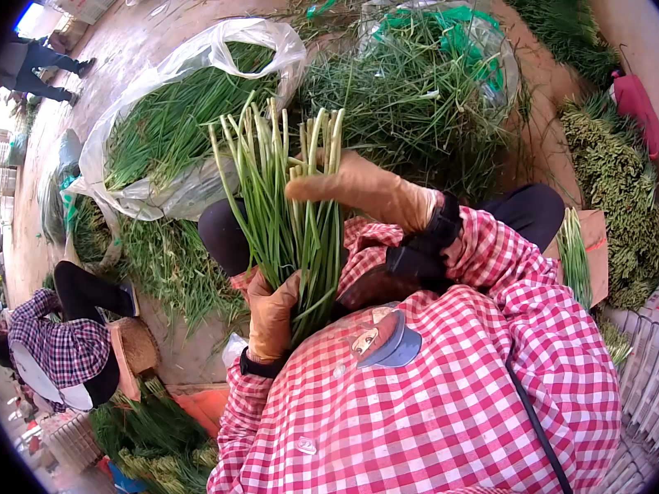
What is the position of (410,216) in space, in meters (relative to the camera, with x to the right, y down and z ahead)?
(0.081, -0.031, 0.245)

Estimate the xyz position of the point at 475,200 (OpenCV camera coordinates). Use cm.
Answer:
(45.0, -14.1, 68.7)

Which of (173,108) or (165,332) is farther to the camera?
(165,332)

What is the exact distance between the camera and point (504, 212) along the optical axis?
37.3cm

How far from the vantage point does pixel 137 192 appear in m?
0.492

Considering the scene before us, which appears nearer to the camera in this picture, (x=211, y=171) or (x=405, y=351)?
(x=405, y=351)

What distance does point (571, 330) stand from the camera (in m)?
0.132

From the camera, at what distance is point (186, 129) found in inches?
18.73

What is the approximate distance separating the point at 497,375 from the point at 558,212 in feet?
1.240

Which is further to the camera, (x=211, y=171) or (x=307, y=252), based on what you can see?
(x=211, y=171)

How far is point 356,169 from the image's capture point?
0.787 feet

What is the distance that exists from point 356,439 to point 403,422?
0.033m

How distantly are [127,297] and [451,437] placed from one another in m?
1.275

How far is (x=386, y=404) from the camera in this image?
15.3 centimetres

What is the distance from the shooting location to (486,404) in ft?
0.385

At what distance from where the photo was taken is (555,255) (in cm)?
42.7

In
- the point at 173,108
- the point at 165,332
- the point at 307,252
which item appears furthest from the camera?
the point at 165,332

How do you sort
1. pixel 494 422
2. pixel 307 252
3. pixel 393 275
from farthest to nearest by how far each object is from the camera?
1. pixel 393 275
2. pixel 307 252
3. pixel 494 422

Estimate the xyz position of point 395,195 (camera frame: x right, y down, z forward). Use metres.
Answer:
(0.063, -0.049, 0.235)

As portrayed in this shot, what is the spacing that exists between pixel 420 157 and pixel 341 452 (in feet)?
2.043

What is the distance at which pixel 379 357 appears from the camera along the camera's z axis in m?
0.194

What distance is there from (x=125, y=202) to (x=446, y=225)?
68.7 centimetres

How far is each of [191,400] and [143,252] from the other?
0.718m
